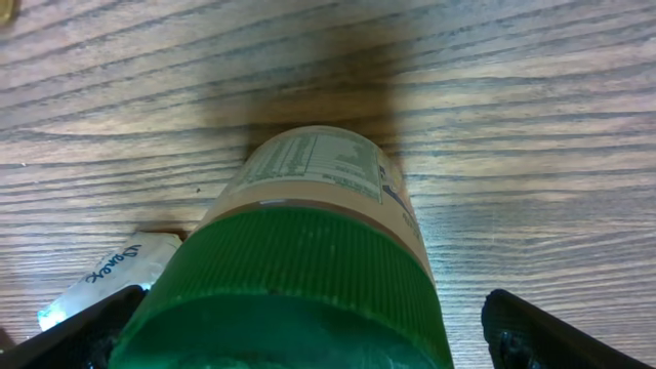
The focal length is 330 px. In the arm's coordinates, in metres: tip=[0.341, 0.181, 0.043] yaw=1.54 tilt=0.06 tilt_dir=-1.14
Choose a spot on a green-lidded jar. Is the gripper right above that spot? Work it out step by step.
Green-lidded jar: pixel (294, 287)
Going straight down, the gripper lands at: (331, 214)
Gap right in the image ~ -0.002 m
Gap up in the image ~ 0.039 m, ignoring height (the point only appears below the landing spot because of the viewpoint)
Image right, in the arm's axes = (cos(yaw), sin(yaw)) = (cos(1.54), sin(1.54)) = (0.031, 1.000)
Image up, in the arm's axes = (-sin(yaw), cos(yaw)) = (-1.000, 0.031)
Move = gap right * image right + gap up * image up = -0.002 * (0.031, 1.000) + 0.039 * (-1.000, 0.031) = (-0.039, -0.001) m
Goal = tip + move = (0.341, 0.181) + (-0.039, -0.001) = (0.302, 0.180) m
Distance to move = sqrt((-0.039)**2 + (-0.001)**2) = 0.039 m
Lined up (within 0.02 m)? 0.039 >= 0.02, so no
